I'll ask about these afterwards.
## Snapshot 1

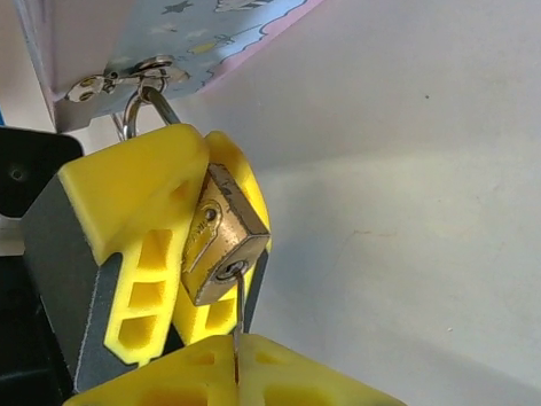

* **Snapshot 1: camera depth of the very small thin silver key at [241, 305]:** 13 cm
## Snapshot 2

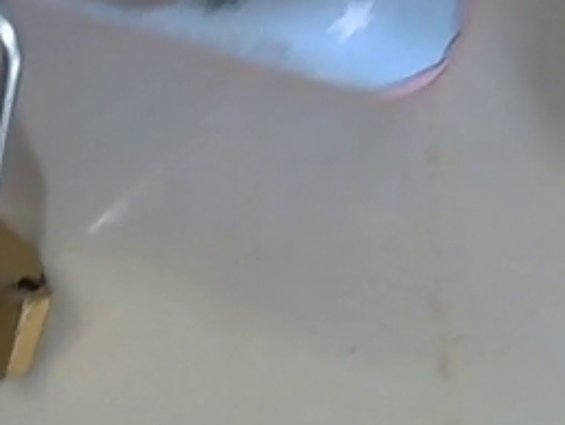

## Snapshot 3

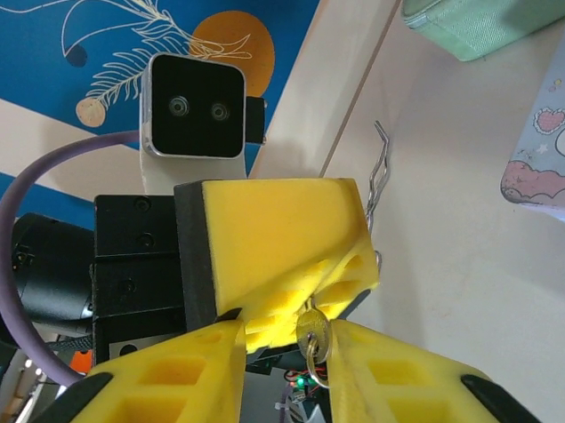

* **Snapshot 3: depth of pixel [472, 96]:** 37 cm
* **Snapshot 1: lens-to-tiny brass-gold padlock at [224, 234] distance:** 11 cm
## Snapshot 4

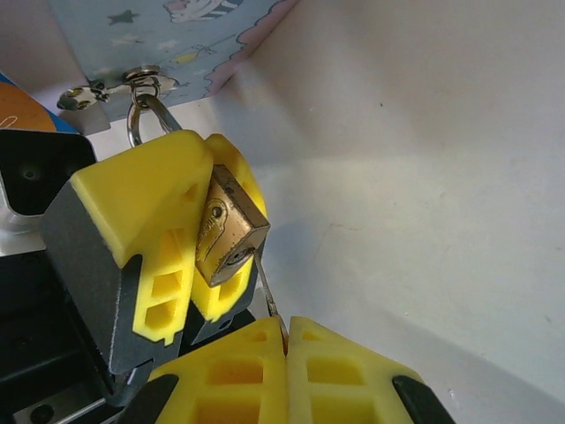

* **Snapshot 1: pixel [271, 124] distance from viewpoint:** 17 cm
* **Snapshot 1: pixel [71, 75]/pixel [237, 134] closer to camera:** Pixel [71, 75]
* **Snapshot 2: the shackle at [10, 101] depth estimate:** 19 cm
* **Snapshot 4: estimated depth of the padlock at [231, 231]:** 10 cm
